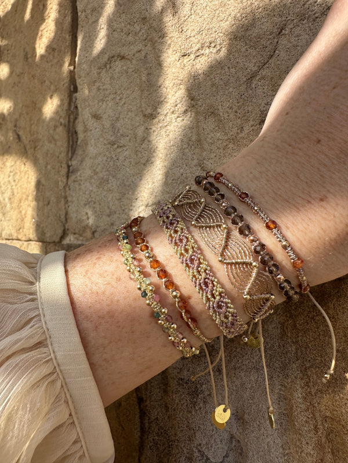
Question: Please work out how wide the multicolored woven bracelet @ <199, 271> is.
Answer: 0.8 centimeters

